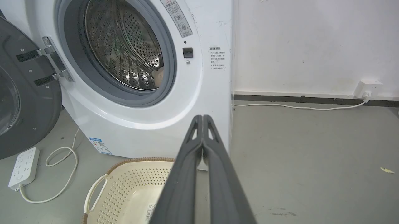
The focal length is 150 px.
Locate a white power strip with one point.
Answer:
(23,168)

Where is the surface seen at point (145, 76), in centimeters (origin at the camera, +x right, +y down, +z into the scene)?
(-24.8, -16.0, 73.6)

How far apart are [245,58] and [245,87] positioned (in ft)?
0.578

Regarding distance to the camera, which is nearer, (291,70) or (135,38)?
(135,38)

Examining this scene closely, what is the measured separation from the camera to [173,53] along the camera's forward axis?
358 mm

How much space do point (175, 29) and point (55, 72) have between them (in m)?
0.412

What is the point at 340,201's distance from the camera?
1.574 feet

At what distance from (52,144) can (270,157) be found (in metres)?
1.177

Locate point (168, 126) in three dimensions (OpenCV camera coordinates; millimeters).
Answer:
(-90, 51, 481)

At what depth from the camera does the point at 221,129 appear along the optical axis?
1.427ft

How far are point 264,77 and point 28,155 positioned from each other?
1.342m

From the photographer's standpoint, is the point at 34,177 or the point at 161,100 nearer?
the point at 161,100

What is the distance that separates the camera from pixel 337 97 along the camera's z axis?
808mm

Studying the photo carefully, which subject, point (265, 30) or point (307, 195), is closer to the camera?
point (307, 195)

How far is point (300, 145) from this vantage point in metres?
0.674

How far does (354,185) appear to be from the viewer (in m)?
0.512

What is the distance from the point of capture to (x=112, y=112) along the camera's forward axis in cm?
54.0

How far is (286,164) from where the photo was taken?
0.613 metres
